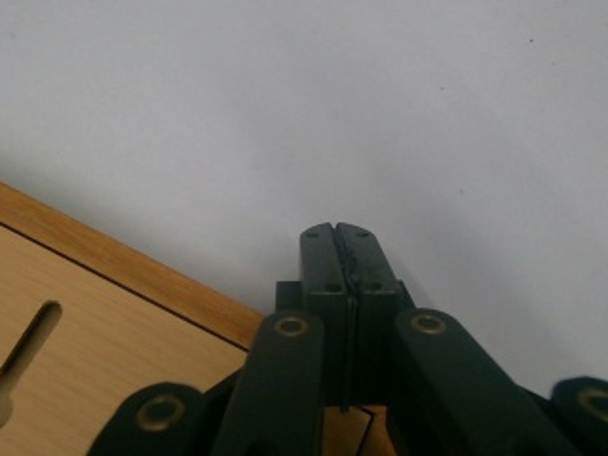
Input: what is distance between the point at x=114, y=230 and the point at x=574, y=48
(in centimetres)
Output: Just about 17.8 centimetres.
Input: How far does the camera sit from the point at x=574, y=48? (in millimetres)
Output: I'd estimate 158 millimetres.
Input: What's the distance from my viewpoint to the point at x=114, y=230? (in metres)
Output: Approximately 0.124 metres.
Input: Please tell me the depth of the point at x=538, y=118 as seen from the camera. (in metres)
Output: Roughly 0.147 metres from the viewpoint.
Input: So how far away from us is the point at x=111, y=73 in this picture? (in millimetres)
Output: About 140 millimetres.
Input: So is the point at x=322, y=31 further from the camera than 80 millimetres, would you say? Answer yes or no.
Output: yes
